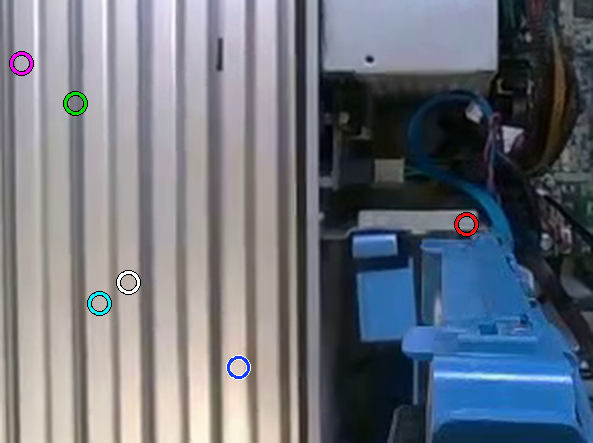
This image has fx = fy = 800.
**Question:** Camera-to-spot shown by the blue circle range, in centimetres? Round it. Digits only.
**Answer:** 47

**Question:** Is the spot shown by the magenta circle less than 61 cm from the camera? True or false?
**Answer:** true

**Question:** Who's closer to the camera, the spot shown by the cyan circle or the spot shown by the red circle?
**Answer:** spot shown by the red circle

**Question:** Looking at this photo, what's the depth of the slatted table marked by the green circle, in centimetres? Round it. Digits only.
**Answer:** 48

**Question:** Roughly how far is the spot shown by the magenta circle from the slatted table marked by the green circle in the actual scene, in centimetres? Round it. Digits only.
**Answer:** 4

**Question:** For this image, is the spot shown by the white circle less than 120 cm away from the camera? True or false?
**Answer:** true

